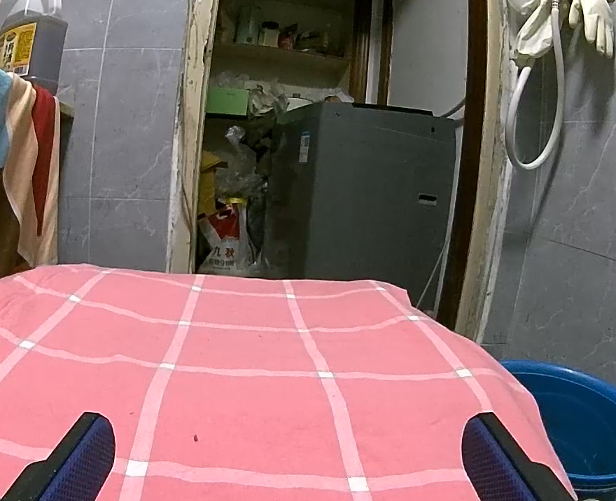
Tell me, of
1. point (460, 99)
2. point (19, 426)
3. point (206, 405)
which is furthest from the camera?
point (460, 99)

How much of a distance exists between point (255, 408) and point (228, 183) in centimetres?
167.3

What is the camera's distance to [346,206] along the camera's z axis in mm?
1270

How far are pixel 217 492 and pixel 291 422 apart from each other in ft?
0.224

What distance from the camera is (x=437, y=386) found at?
28.0cm

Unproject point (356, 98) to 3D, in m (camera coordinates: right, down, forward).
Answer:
(0.249, -0.769, 2.071)

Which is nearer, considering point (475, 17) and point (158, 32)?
point (158, 32)

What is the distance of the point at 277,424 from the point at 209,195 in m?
1.605

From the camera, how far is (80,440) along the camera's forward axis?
8.8 centimetres

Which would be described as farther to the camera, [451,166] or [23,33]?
[451,166]

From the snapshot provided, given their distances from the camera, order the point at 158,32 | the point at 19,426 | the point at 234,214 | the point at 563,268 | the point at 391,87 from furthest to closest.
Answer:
the point at 391,87 → the point at 234,214 → the point at 563,268 → the point at 158,32 → the point at 19,426

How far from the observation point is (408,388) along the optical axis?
0.276m

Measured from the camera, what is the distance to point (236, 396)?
0.243 m

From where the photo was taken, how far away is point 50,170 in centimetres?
57.9

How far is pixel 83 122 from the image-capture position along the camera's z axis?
713 mm

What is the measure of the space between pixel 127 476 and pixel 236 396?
0.090 m

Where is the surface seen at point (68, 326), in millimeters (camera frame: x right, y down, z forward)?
(-189, 57, 297)

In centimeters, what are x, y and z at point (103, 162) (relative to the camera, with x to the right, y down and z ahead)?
(-38.2, -17.4, 74.0)

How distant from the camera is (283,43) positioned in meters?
2.015

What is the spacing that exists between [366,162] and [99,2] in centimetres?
85.8

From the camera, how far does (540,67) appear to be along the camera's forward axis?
897 mm

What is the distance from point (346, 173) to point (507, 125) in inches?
20.82

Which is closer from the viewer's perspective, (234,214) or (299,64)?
(234,214)
